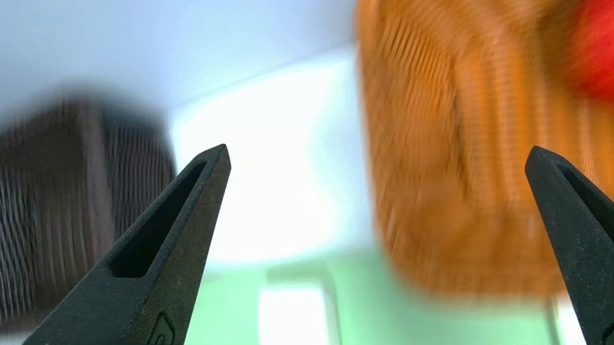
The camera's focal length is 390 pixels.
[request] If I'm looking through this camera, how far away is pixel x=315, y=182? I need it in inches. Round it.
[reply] 13 inches.
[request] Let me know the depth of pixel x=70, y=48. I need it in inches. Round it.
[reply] 12 inches.
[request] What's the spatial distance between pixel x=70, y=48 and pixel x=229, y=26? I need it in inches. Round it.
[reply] 5 inches.
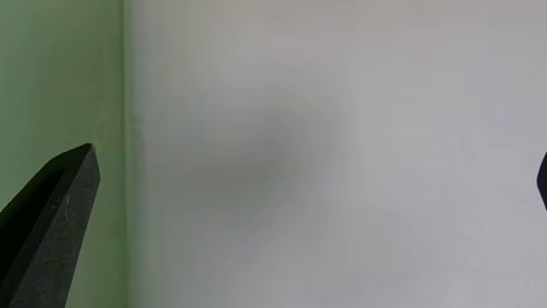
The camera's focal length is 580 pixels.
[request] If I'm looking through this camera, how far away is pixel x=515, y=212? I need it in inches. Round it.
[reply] 11 inches.
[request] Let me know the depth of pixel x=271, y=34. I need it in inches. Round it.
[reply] 12 inches.
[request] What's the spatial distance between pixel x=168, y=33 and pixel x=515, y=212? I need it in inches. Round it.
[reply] 8 inches.
